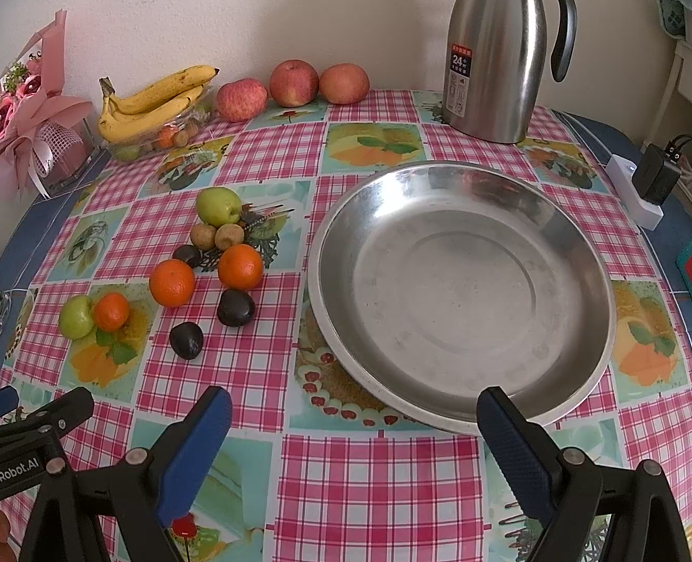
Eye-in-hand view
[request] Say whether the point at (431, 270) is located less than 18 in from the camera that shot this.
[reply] yes
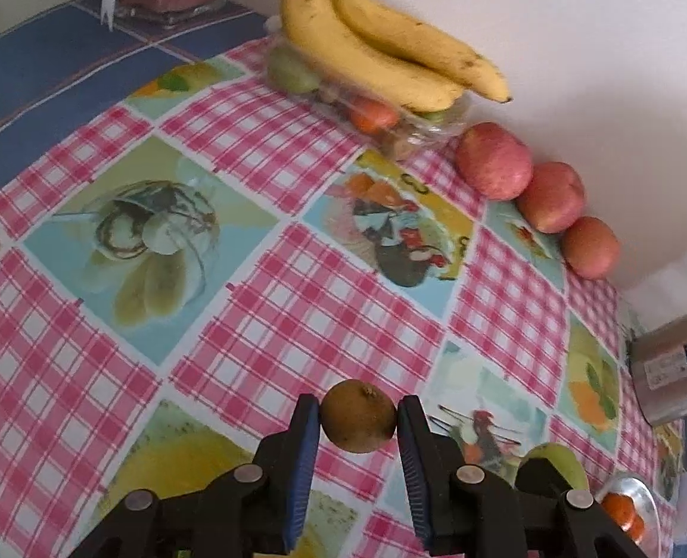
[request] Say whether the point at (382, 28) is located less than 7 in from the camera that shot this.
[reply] no
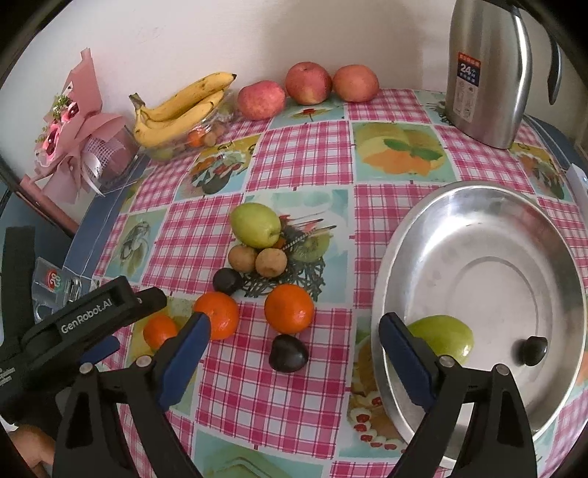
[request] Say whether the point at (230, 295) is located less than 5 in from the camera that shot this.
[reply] no
